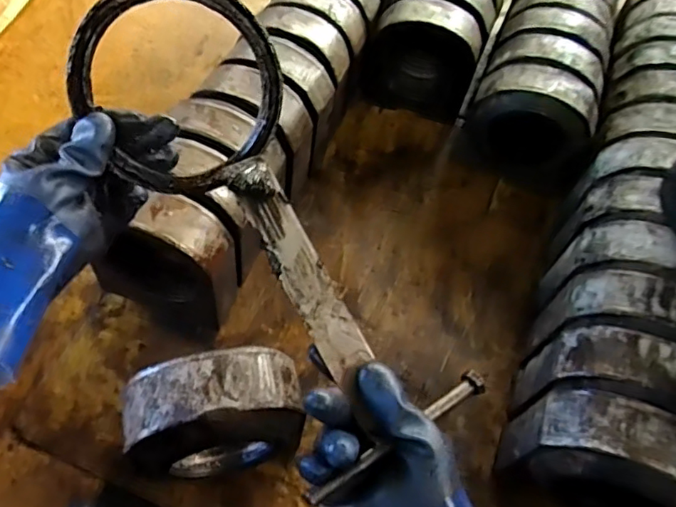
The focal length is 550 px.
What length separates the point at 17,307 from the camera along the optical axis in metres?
0.340

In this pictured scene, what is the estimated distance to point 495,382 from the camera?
956 millimetres

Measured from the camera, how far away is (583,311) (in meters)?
0.824

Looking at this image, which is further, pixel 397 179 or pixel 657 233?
pixel 397 179

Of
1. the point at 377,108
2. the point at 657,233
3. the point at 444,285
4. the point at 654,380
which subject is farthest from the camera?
the point at 377,108

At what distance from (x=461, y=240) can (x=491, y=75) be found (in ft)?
1.099

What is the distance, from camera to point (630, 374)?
28.99 inches

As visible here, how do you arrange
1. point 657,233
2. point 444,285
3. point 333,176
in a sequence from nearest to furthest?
point 657,233 → point 444,285 → point 333,176

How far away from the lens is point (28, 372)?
0.856m

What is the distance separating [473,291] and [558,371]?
11.17 inches

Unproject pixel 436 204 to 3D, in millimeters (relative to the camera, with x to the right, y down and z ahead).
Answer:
(205, -104, 1172)

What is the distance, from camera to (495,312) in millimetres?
1047

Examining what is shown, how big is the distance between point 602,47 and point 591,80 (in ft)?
0.398

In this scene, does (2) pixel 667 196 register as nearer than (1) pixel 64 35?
Yes

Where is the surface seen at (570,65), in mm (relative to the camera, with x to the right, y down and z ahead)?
(445, -360, 1085)

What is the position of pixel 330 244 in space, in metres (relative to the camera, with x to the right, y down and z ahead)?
(-0.016, -0.017, 1.075)

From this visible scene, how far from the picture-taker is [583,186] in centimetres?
107.7

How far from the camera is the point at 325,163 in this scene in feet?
3.914

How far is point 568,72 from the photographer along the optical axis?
1.079 m

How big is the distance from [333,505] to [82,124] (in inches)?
12.76

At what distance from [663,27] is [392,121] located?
60.5 centimetres

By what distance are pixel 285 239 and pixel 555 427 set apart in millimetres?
509

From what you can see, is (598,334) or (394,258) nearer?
(598,334)
